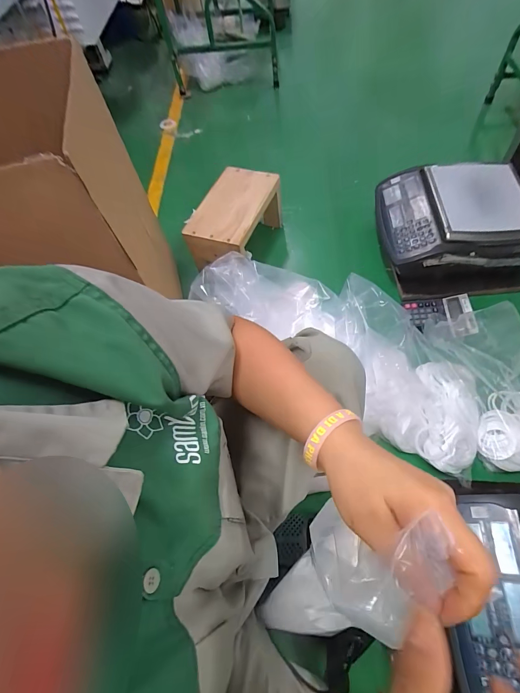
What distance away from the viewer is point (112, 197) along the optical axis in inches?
30.56

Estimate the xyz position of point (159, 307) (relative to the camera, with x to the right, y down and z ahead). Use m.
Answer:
(-0.077, -0.026, 0.267)

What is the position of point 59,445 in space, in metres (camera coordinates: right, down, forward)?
(-0.090, 0.047, 0.149)

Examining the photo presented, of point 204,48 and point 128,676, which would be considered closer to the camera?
point 128,676

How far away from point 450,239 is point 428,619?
86.9 cm

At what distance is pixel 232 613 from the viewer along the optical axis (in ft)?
0.805

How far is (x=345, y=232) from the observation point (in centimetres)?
130.5

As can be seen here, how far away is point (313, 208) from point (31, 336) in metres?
1.250

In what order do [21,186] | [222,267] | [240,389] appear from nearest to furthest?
1. [240,389]
2. [21,186]
3. [222,267]

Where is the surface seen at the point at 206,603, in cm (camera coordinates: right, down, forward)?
(-4.4, 21.2, 23.8)

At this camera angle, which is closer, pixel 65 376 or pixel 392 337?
pixel 65 376

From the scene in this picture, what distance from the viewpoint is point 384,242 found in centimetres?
91.4

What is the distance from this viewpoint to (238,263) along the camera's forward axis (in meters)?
0.699

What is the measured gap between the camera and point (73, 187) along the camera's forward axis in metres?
0.497

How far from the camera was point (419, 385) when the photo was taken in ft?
2.183

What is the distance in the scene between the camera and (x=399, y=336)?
26.05 inches

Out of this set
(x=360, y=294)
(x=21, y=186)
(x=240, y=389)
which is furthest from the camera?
(x=360, y=294)

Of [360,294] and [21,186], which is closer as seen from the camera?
[21,186]

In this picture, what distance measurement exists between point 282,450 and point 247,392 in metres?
0.101

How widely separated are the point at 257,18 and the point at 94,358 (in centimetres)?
219.6

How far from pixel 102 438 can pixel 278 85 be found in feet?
6.287

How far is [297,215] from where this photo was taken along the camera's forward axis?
129.5cm

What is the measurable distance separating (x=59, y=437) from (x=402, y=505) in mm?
178
